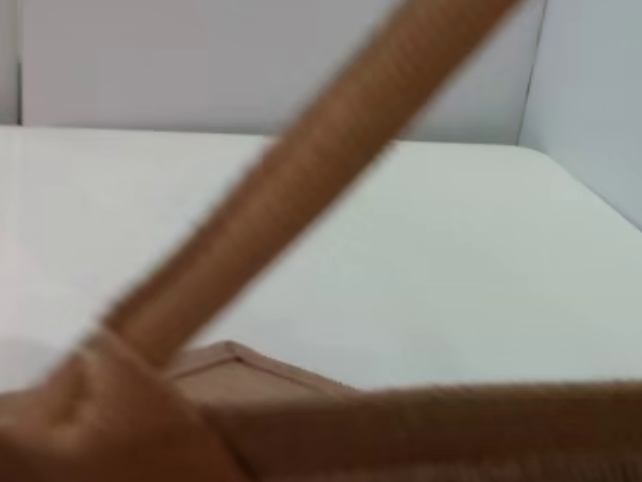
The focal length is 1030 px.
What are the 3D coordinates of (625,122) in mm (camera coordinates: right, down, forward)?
(204, -79, 682)

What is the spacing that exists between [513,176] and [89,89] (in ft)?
0.99

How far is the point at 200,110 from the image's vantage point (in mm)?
750

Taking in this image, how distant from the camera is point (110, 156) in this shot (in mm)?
671

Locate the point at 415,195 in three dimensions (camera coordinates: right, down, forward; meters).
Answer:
(0.062, -0.030, 0.676)

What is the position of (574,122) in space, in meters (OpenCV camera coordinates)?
(0.186, -0.087, 0.749)

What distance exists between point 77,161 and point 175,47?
0.12 metres

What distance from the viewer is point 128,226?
56.8 centimetres

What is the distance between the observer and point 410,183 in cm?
69.6

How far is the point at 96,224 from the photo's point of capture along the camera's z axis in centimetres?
56.5

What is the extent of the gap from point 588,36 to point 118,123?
33.7cm

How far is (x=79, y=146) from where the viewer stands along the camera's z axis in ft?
2.23

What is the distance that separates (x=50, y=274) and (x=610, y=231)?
350 millimetres

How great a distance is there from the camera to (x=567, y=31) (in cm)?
75.3

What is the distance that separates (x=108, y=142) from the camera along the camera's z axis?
0.69 metres

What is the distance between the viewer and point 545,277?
579 millimetres

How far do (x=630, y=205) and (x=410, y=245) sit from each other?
17.4 centimetres
